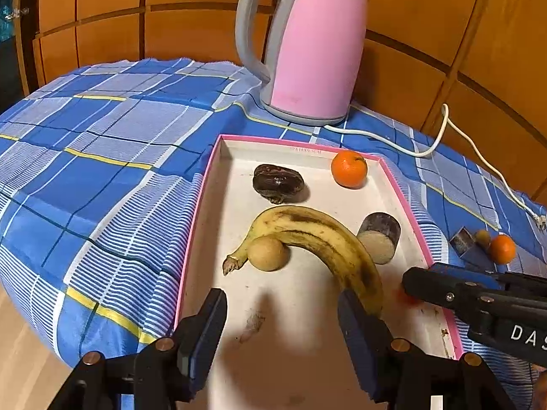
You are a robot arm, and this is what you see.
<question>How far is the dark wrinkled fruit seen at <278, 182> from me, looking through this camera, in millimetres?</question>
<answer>Roughly 214 millimetres from the viewpoint.</answer>
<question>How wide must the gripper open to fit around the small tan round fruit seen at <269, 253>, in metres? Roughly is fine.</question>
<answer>I'd put it at 0.03 metres.</answer>
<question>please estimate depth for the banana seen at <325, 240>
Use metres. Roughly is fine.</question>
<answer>Maybe 0.19 metres.</answer>
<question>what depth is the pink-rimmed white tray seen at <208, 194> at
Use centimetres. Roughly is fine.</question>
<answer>It's 21 centimetres away.</answer>
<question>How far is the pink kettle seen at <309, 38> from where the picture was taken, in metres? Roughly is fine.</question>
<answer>About 0.26 metres.</answer>
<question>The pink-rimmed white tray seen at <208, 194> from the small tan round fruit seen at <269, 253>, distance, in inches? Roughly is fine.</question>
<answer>Looks like 3 inches.</answer>
